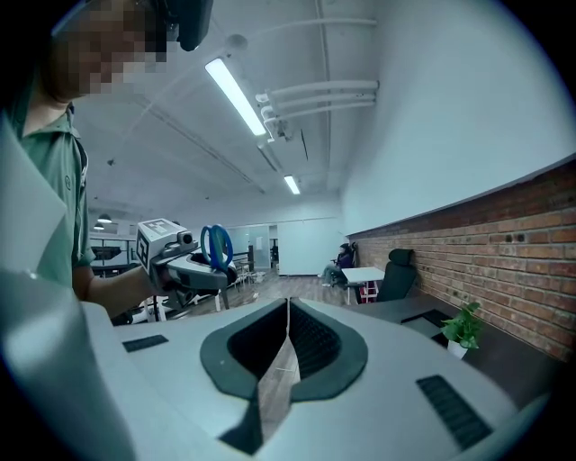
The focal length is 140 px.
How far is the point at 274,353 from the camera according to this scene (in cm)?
8.2

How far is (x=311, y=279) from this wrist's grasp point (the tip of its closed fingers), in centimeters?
439.0

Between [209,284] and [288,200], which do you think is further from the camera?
[288,200]

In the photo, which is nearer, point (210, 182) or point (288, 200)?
point (210, 182)

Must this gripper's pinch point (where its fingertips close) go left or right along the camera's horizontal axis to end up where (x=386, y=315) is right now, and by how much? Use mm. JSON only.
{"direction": "right", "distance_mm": 623}

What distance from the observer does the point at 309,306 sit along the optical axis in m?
0.09

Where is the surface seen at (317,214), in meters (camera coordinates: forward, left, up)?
(4.491, -0.923, 0.566)

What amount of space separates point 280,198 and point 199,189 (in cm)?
289.7

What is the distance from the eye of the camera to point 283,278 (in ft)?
14.65

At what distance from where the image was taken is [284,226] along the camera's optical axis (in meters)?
4.75

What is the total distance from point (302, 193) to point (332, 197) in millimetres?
1032

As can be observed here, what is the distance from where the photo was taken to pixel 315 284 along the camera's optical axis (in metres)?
3.71

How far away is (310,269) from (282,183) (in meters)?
3.05

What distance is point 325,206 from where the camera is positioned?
445.0 centimetres

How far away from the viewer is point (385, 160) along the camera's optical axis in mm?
1179

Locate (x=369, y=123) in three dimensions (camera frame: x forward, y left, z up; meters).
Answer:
(1.300, -1.003, 1.359)

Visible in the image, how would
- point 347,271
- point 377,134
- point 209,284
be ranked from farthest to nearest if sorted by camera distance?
point 347,271, point 377,134, point 209,284

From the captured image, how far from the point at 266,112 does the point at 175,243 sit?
5.669 feet

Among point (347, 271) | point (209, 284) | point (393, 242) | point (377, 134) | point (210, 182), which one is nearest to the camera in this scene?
point (209, 284)

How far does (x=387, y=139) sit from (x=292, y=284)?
12.412 ft

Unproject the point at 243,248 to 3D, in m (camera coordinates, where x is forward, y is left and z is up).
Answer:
(5.150, 1.816, -0.647)

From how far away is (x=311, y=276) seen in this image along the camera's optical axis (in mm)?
4451

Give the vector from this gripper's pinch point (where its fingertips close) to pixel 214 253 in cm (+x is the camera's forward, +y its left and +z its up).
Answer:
(7.6, 10.3, 2.1)

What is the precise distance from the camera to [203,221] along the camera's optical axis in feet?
16.14

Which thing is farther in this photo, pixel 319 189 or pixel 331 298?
pixel 319 189

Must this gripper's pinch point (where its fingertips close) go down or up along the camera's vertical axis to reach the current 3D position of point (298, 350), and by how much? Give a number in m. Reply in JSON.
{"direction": "down", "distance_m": 0.040}

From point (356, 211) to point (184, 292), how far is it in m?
2.93
